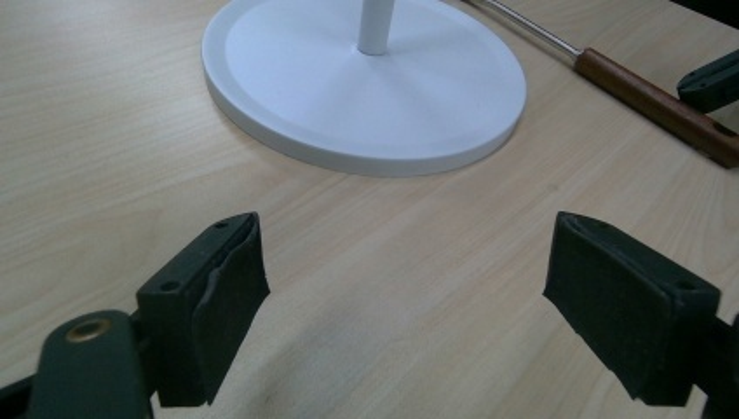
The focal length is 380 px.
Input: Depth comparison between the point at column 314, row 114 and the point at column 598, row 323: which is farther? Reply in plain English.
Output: My answer is the point at column 314, row 114.
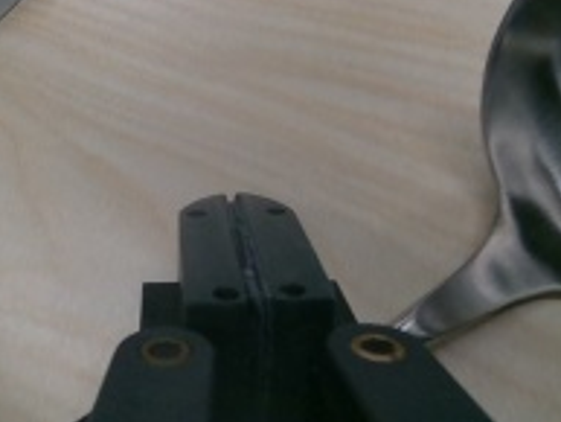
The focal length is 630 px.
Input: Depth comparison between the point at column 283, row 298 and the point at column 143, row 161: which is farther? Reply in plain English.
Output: My answer is the point at column 143, row 161.
